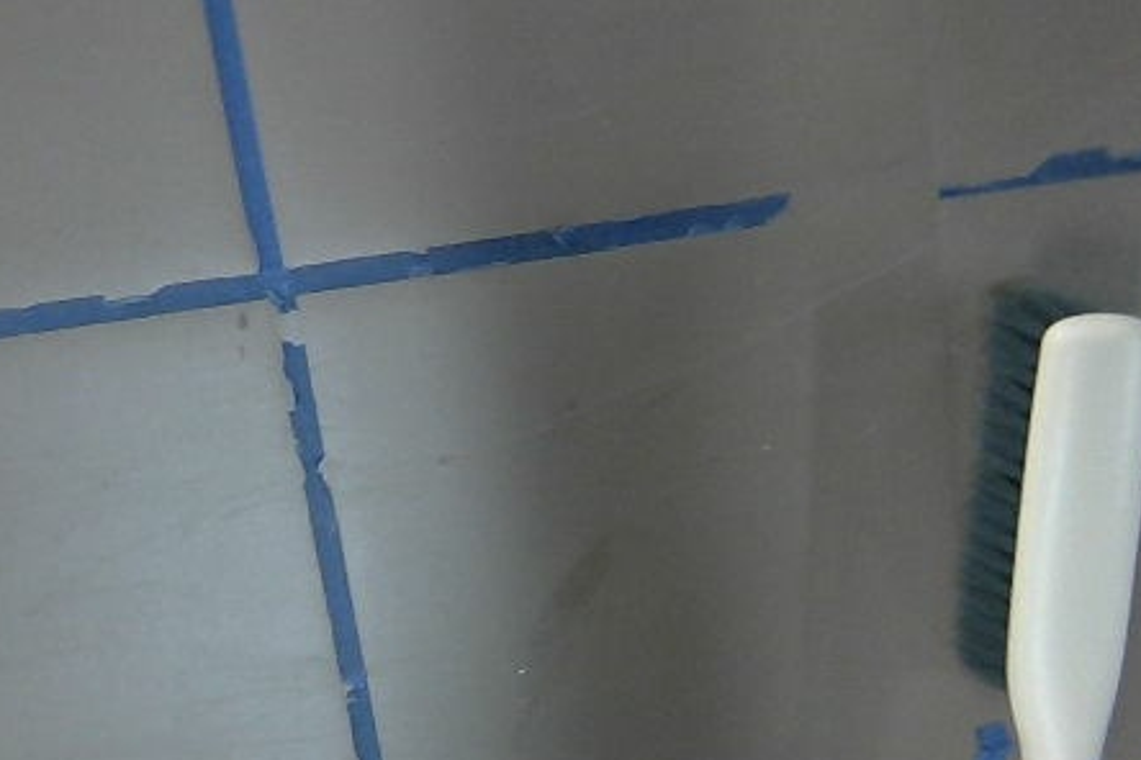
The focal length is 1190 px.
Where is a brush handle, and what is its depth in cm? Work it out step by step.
Location: (1101, 360)
Edge pixels: (1011, 618), (1123, 629)
Span in pixels = √((1123 − 1011)² + (629 − 618)²) = 113 px
True span ≈ 3.6 cm
Depth = focal length × true span / span in pixels = 1190 × 3.6 / 113 = 37.9 cm
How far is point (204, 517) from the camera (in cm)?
45.0
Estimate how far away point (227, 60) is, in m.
0.41
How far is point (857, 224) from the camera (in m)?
0.42
